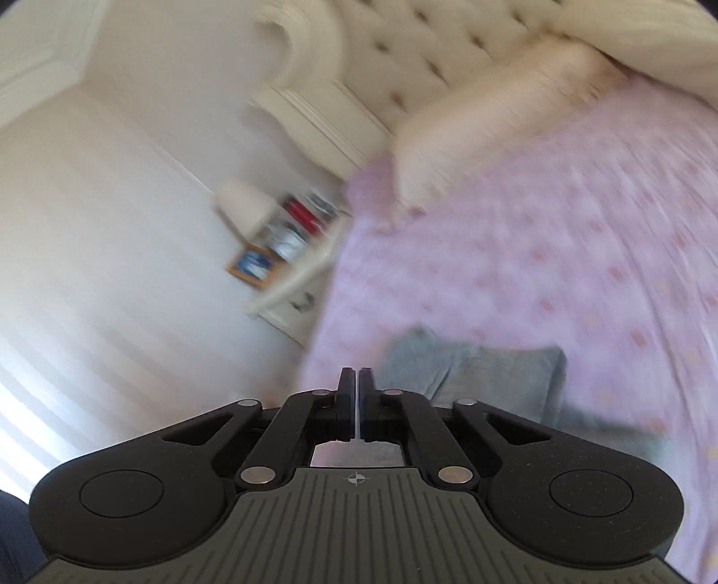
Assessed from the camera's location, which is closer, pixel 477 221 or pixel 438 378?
pixel 438 378

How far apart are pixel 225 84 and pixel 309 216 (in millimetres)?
617

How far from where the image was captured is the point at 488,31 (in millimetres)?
640

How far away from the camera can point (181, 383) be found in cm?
110.5

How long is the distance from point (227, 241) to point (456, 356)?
1.25 metres

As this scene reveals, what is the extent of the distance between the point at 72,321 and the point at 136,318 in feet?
0.84

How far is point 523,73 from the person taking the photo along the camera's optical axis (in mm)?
485

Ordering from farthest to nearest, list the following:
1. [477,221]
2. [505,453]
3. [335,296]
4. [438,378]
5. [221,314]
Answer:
[221,314] > [335,296] > [477,221] > [438,378] > [505,453]

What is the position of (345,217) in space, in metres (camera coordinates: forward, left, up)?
(0.914, 0.025, 0.241)

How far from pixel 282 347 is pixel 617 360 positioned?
135.2 cm

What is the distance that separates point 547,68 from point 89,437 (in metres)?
1.61

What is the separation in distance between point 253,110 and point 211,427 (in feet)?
4.11

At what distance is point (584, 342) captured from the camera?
240 millimetres

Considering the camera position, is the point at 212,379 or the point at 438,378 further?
the point at 212,379

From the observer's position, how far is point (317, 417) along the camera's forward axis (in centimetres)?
9.0

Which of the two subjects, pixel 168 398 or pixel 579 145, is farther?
pixel 168 398

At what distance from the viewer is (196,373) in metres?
1.15

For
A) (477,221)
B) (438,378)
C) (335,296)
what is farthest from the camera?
(335,296)

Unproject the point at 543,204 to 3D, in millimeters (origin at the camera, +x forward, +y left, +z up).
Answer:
(376, -249, 131)

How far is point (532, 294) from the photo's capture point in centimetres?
31.4

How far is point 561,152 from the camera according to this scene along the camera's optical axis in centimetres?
40.1

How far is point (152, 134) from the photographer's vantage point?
3.685 ft

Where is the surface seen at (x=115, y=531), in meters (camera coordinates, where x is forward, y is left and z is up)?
(0.035, 0.040, -0.038)
